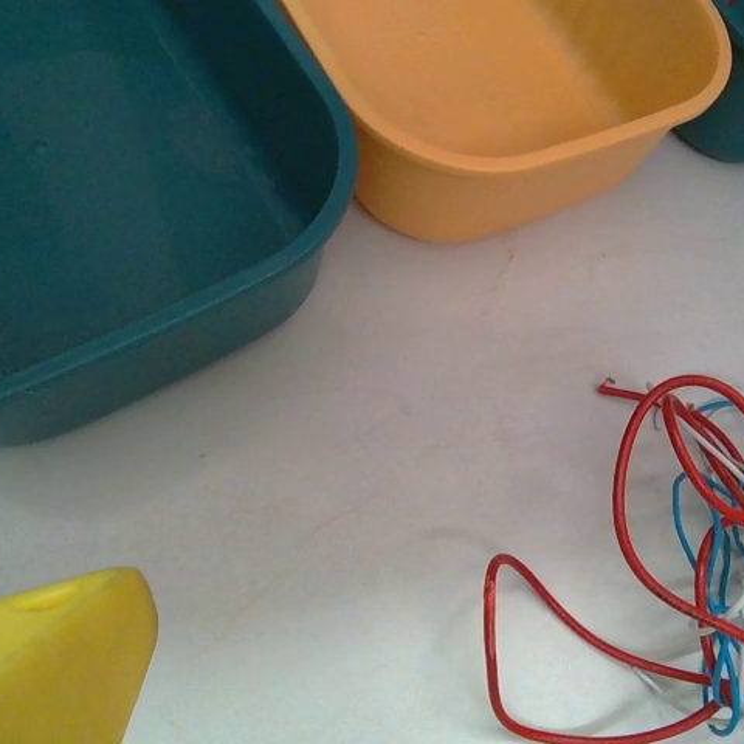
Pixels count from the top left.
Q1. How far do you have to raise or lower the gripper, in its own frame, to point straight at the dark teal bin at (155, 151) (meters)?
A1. It's 0.047m up.

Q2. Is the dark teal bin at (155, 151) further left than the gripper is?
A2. yep

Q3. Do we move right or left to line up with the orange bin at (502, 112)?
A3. Right, as far as I can tell.

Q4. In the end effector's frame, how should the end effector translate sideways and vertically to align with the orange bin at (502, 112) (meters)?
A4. You'd move 0.022m right and 0.058m up.

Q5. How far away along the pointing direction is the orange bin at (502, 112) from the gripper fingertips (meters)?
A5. Close to 0.237m.

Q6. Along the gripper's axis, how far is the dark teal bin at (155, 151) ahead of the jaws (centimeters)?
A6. Estimated 18.2cm.

